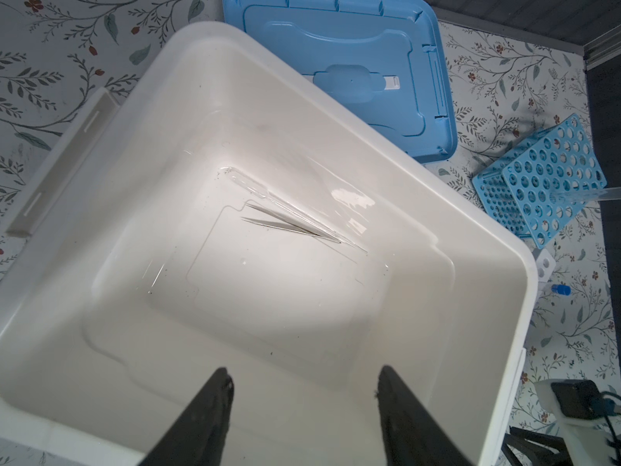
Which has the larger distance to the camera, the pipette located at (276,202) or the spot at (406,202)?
I think the pipette located at (276,202).
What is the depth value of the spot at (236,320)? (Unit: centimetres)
About 31.4 cm.
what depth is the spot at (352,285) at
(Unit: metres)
Somewhere near 0.365 m.
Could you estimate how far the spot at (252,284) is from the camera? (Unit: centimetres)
It's 32.3 cm away.
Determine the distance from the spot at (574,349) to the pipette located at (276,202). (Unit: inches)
Looks like 23.4 in.
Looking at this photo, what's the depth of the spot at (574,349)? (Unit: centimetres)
I'd say 49.0 cm.
